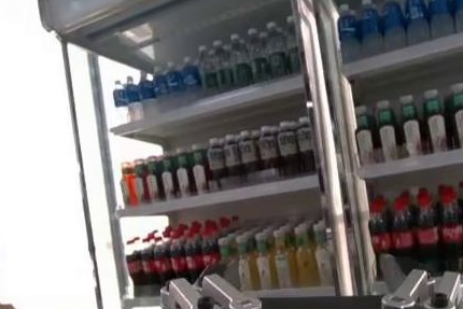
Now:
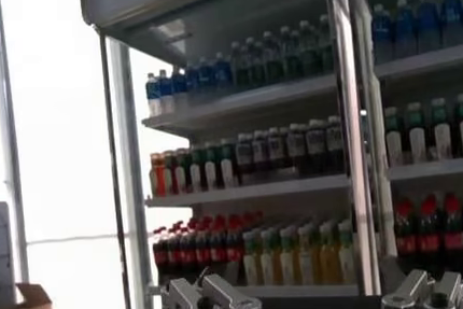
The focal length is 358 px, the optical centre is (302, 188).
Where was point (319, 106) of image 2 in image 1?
[288, 107]
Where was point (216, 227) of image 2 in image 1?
[192, 234]
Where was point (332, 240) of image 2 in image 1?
[308, 242]
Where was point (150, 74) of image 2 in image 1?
[117, 82]
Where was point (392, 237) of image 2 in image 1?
[368, 235]
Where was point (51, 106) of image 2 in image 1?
[16, 117]
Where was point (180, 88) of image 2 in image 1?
[148, 95]
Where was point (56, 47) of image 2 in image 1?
[19, 56]
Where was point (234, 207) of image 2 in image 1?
[208, 213]
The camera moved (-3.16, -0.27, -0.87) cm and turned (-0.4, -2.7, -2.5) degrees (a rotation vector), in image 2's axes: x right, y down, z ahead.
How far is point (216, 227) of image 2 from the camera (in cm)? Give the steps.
Same point in image 1: (192, 234)
Lens distortion: small
Corrected for the turn = (192, 234) rotated by (0.4, 2.7, 2.5) degrees = (208, 226)
Parallax in x = 208 - 216 = -8 px, too small to triangulate
Depth ≈ 138.1 cm
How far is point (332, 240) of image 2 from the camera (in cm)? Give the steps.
Same point in image 1: (308, 242)
Lens distortion: small
Corrected for the turn = (308, 242) rotated by (0.4, 2.7, 2.5) degrees = (323, 240)
Parallax in x = 323 - 332 = -9 px, too small to triangulate
Depth ≈ 120.1 cm
